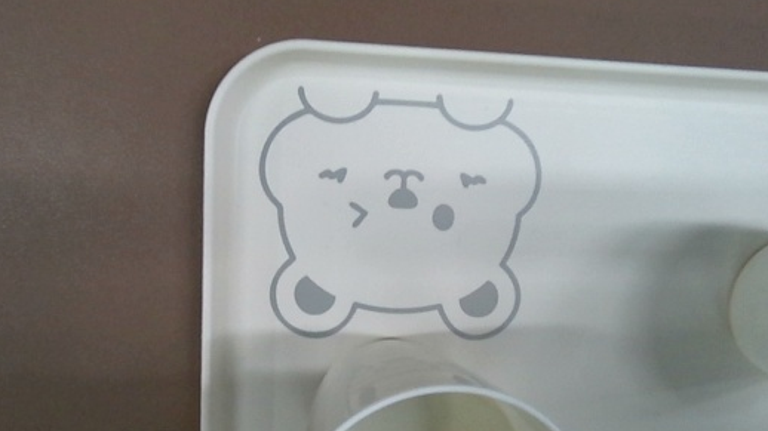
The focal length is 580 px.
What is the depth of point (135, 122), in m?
0.202
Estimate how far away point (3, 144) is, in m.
0.199
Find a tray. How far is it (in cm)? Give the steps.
Position in the image: (549, 221)
Opposite edges: (203, 320), (725, 320)
Size in pixels = 725 - 203 = 522 px
Actual size: about 20.3 cm
Distance = focal length * actual size / size in pixels = 580 * 20.3 / 522 = 22.6 cm
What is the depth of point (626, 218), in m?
0.219
